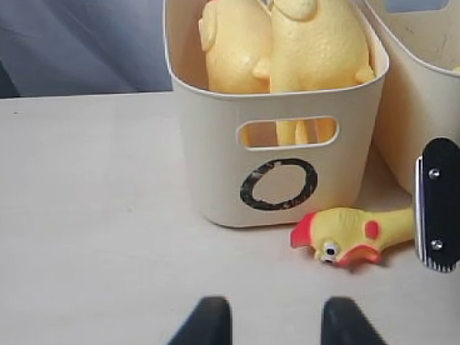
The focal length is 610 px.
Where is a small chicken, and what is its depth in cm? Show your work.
Position in the image: (344, 235)
Opposite edges: (352, 208), (352, 264)
Apparent size = 264 - 208 = 56 px
True size ≈ 4.6 cm
Depth = focal length * true size / apparent size = 610 * 4.6 / 56 = 50.1 cm
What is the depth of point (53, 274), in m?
0.499
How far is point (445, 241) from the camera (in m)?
0.363
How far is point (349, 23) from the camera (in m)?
0.513
